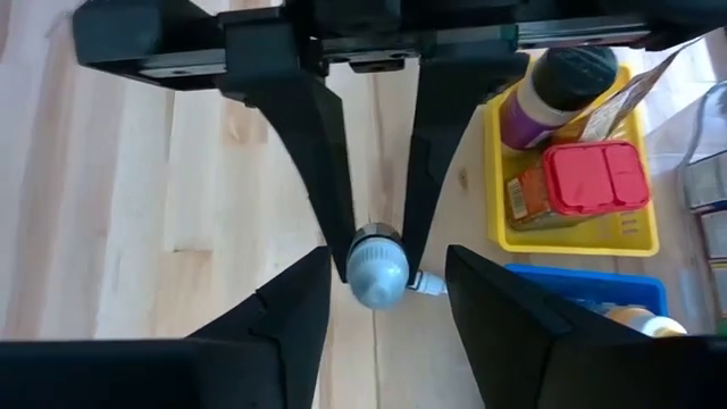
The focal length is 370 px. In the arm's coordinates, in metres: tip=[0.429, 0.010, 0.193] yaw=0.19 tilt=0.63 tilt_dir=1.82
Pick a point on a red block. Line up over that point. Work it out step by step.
Red block: pixel (592, 176)
Spot straight below the gripper: (397, 266)
Offset right in the image ≈ 0.133 m
Offset up in the image ≈ 0.070 m
Image right, in the arm's axes = (cos(yaw), sin(yaw)) = (cos(0.19), sin(0.19)) = (0.982, 0.189)
Image up, in the arm's axes = (-sin(yaw), cos(yaw)) = (-0.189, 0.982)
Move = offset right × image right + offset up × image up = 0.133 × (0.982, 0.189) + 0.070 × (-0.189, 0.982) = (0.117, 0.094) m
New position = tip + move = (0.429, 0.010) + (0.117, 0.094) = (0.546, 0.104) m
Length of the move = √(0.117² + 0.094²) = 0.150 m
Already lined up (within 0.02 m)? 0.150 ≥ 0.02, so no
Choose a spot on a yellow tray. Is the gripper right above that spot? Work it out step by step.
Yellow tray: pixel (575, 232)
Spot straight below the gripper: (397, 266)
Offset right in the image ≈ 0.158 m
Offset up in the image ≈ 0.048 m
Image right, in the arm's axes = (cos(yaw), sin(yaw)) = (cos(0.19), sin(0.19)) = (0.982, 0.189)
Image up, in the arm's axes = (-sin(yaw), cos(yaw)) = (-0.189, 0.982)
Move = offset right × image right + offset up × image up = 0.158 × (0.982, 0.189) + 0.048 × (-0.189, 0.982) = (0.146, 0.077) m
New position = tip + move = (0.429, 0.010) + (0.146, 0.077) = (0.575, 0.087) m
Length of the move = √(0.146² + 0.077²) = 0.165 m
Lined up (within 0.02 m)? 0.165 ≥ 0.02, so no
